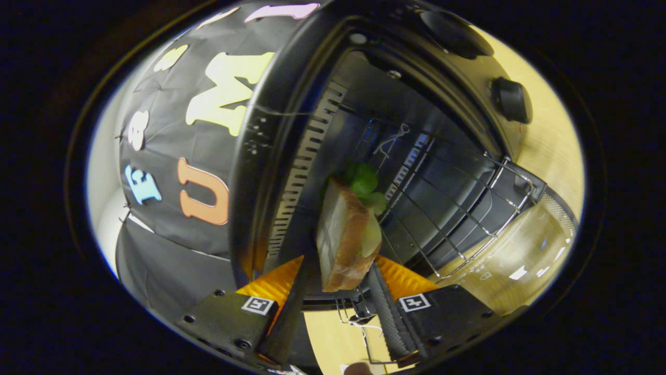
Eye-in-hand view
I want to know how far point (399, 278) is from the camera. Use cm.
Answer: About 8.8 cm.
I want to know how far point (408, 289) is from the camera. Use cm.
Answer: About 7.5 cm.
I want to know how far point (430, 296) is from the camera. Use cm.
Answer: About 5.7 cm.
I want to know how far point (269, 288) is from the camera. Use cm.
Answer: About 7.7 cm.
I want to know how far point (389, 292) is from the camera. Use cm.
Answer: About 7.5 cm.
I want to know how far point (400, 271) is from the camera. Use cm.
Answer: About 9.9 cm.
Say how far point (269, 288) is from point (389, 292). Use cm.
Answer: About 7.1 cm.
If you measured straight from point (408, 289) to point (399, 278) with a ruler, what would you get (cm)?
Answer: About 1.4 cm.
